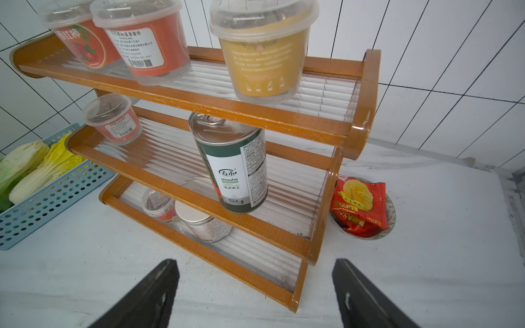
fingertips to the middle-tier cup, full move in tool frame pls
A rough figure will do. left by 257 millimeters; up by 8 millimeters; forward by 261 millimeters
